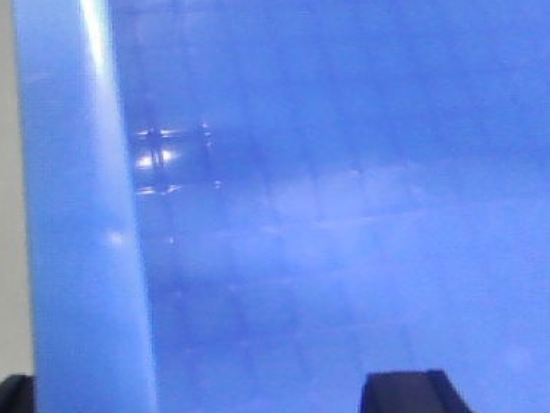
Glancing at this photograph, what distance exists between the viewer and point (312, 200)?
0.284m

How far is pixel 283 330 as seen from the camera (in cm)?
26.0

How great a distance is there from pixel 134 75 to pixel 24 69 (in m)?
0.179

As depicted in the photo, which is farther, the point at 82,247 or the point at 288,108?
the point at 288,108

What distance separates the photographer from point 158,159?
29.1 cm

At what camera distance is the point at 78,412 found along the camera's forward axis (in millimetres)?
93

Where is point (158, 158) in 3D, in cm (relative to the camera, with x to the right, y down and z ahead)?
(-4.8, -2.0, 29.1)

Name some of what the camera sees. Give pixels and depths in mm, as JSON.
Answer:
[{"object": "blue bin", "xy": [387, 180], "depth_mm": 294}]

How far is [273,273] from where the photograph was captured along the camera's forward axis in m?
0.271

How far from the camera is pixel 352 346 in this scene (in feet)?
0.862

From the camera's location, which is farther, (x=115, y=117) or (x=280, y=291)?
(x=280, y=291)

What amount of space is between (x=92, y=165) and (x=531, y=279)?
214mm

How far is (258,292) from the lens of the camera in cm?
26.8

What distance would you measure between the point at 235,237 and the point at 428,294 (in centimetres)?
7.5

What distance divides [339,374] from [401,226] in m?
0.064

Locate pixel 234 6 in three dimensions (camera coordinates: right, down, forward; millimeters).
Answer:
(-19, -92, 330)

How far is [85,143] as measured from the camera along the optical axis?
12.3cm
